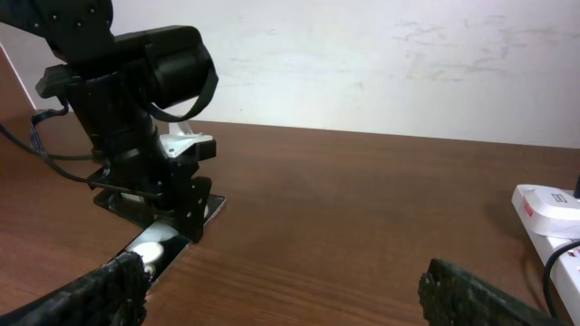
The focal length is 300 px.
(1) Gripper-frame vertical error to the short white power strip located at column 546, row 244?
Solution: 12.5 cm down
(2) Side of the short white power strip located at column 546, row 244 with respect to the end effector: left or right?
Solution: right
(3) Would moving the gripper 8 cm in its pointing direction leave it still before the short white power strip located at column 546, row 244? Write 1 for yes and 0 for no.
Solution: 1
